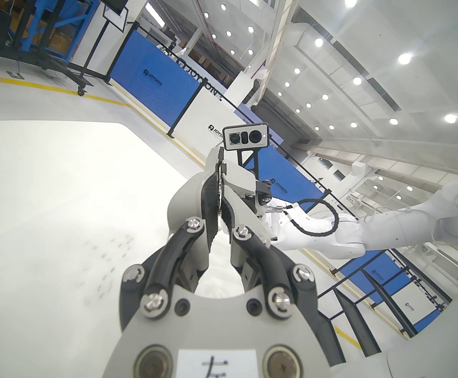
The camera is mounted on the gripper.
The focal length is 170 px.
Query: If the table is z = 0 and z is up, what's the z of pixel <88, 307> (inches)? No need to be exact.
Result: 0
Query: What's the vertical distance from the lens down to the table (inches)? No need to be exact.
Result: 10
